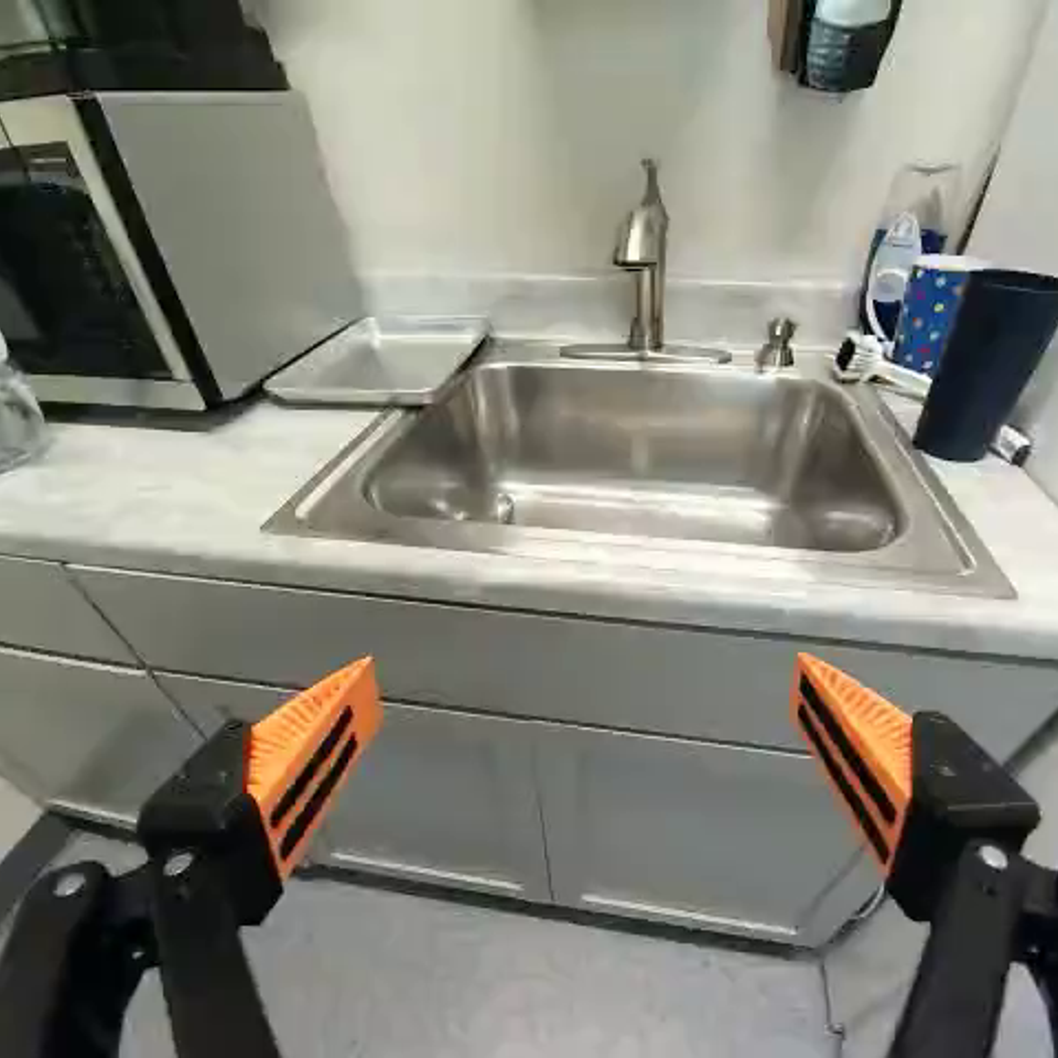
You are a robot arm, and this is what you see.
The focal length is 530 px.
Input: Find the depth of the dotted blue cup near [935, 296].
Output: It's 63.3 cm away.
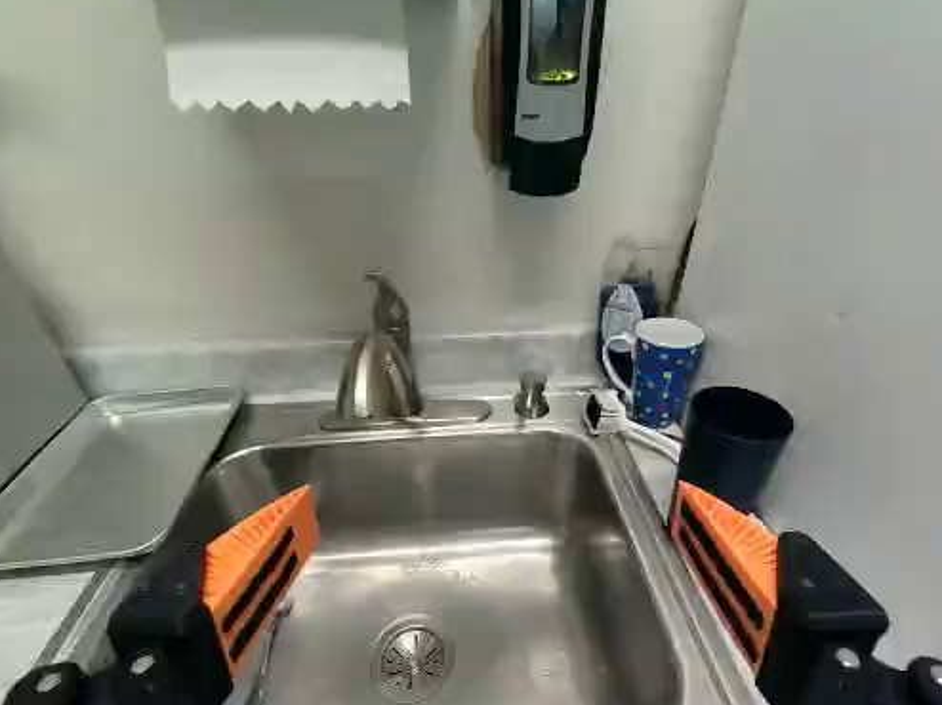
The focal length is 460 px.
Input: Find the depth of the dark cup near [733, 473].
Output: It's 41.3 cm away.
